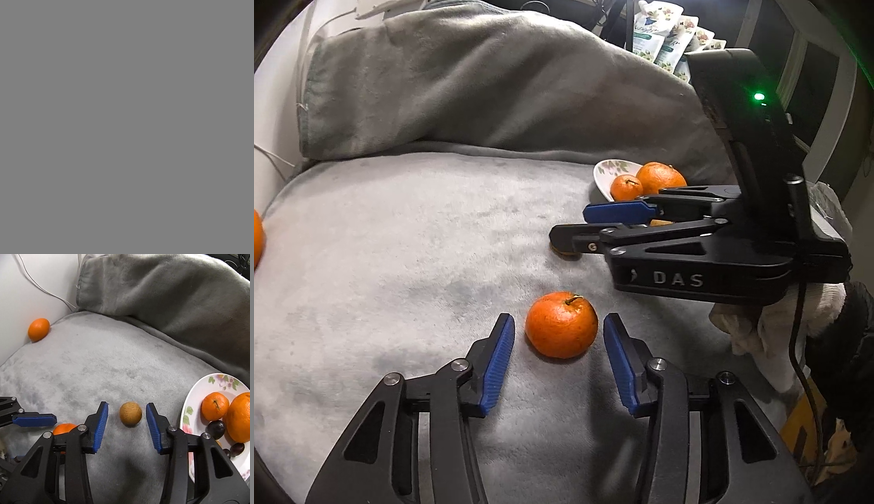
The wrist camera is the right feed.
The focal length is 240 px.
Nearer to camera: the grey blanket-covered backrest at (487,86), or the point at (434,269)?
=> the point at (434,269)
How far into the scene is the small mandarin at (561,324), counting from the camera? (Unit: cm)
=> 11.8 centimeters
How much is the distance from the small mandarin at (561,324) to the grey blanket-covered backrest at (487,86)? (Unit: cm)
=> 27.5 centimeters
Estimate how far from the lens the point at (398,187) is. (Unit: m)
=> 0.201 meters
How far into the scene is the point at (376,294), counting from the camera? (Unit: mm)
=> 124 millimeters
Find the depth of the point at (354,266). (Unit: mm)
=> 130 millimeters
